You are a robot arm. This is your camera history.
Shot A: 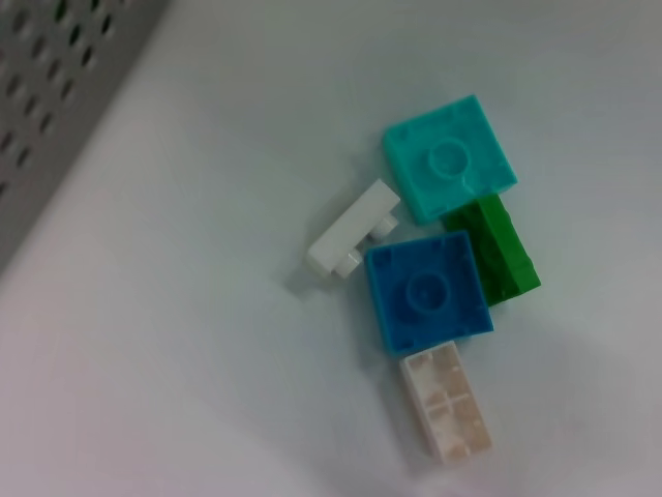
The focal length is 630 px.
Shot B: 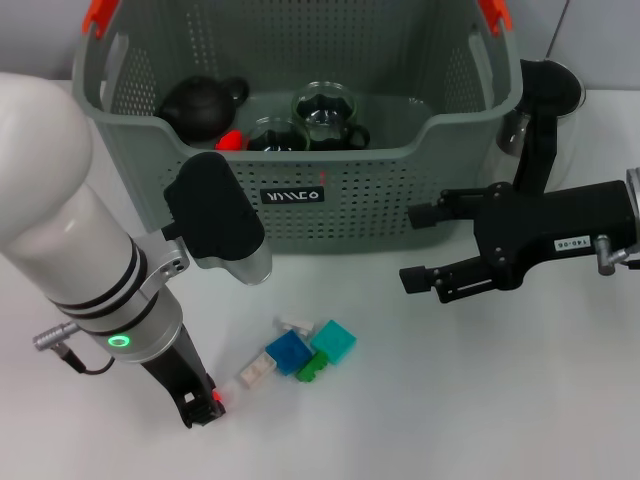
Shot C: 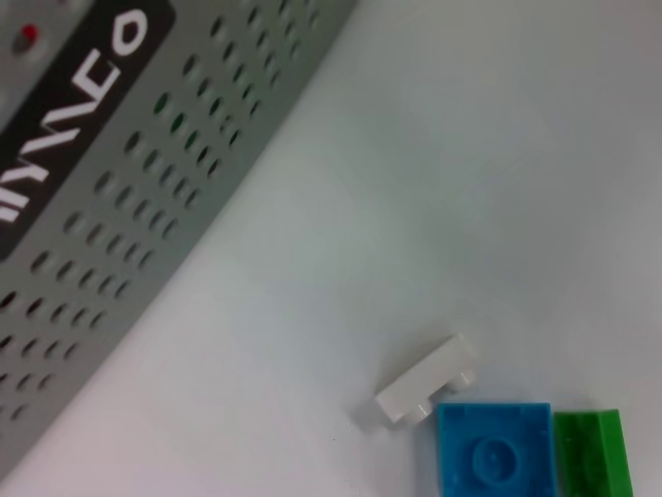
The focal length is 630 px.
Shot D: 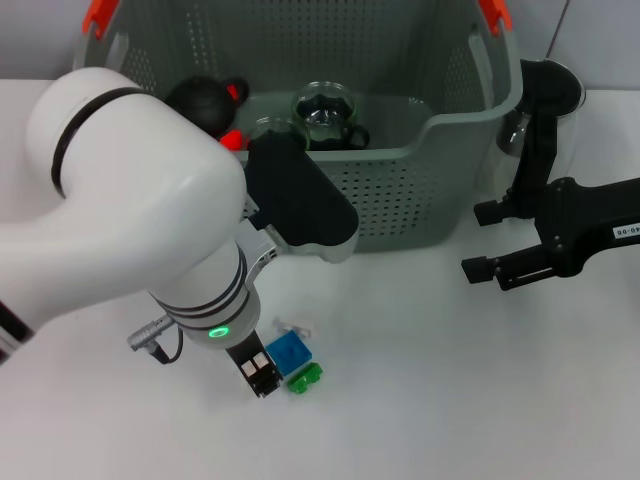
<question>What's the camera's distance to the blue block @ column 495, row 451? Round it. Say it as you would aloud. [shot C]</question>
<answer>eighteen centimetres</answer>
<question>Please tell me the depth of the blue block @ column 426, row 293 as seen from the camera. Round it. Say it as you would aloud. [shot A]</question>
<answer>nineteen centimetres</answer>
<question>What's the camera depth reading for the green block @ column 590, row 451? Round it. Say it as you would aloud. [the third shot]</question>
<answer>eighteen centimetres</answer>
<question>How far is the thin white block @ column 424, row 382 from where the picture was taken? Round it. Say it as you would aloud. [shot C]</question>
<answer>eighteen centimetres</answer>
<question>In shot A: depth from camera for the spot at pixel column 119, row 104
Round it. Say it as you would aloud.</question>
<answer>twenty centimetres</answer>
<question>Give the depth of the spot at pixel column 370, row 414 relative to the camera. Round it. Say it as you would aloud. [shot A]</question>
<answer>nineteen centimetres</answer>
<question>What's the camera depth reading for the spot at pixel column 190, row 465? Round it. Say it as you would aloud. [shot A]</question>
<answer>eighteen centimetres</answer>
